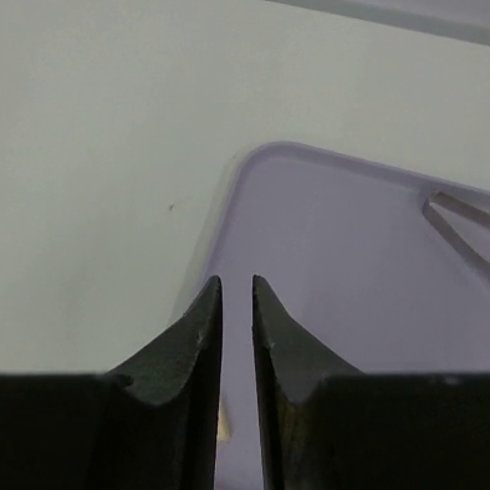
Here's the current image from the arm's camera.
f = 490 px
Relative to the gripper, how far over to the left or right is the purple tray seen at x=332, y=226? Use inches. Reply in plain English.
The side offset from the fingertips to the purple tray works out to 2.4 inches right.
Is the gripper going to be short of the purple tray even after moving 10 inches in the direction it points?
No
